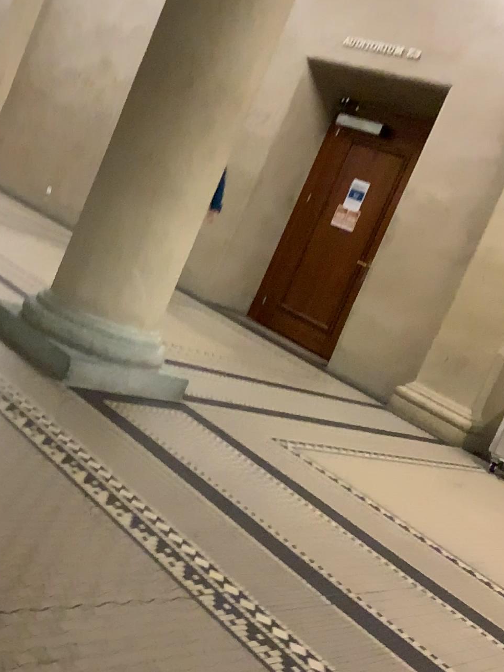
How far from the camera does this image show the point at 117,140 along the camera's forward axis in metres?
3.67

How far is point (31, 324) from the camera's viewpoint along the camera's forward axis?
358 cm

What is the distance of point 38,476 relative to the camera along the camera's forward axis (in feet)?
7.72

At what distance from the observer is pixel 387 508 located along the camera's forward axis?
3.68 m

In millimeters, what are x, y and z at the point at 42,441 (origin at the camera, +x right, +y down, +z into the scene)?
(-655, 331, 2621)

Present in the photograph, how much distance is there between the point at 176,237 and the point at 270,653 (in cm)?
214

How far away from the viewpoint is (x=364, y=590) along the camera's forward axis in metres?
2.62

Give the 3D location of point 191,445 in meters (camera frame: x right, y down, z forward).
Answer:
(-0.24, 0.43, 3.29)

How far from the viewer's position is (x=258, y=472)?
332 centimetres

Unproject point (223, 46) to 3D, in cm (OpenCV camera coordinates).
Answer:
(-12, -124, 352)

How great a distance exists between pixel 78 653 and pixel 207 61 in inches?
102

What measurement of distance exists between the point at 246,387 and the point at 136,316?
115cm

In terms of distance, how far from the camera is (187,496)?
9.01ft

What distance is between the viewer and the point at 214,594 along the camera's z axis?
215cm

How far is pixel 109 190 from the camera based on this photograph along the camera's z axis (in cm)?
364
